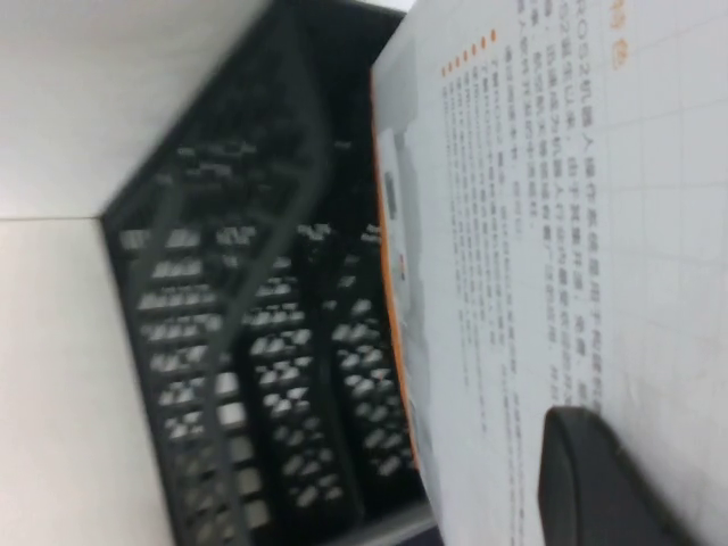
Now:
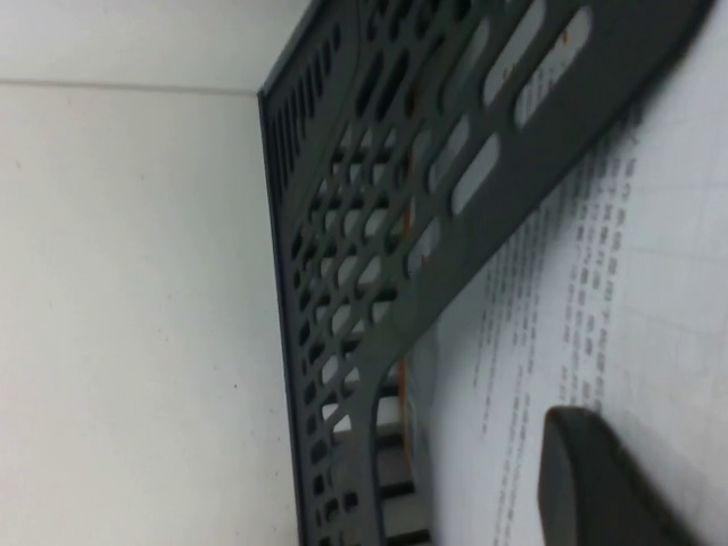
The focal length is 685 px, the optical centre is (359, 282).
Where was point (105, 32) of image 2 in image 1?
out of view
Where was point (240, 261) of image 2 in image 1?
[84, 330]
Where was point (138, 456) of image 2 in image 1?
[26, 478]
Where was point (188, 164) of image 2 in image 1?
[35, 266]
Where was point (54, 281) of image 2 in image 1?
out of view
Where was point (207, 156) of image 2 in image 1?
[49, 259]
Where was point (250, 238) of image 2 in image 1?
[90, 313]
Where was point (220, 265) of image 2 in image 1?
[69, 335]
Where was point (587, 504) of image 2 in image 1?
on the gripper
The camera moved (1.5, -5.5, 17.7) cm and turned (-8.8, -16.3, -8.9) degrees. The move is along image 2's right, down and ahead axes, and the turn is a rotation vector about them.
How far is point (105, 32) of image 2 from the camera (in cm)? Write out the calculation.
In image 1: out of view, so can't triangulate
Estimated depth ≈ 30.5 cm
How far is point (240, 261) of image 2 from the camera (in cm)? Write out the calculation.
In image 1: (84, 330)
Lens distortion: small
Corrected for the turn = (84, 330) rotated by (8.8, 16.3, 8.9) degrees = (295, 199)
Disparity in y = 199 - 261 = -62 px
Pixels from centre = 199 - 282 = -83 px
Depth = (focal length · move down - pixels from centre · move ahead) / disparity = (685 · (-5.5) - (-83) · 17.7) / (-62) = (-3767.5 - (-1469.1)) / (-62) = -2298.4 / (-62) = 37.1 cm
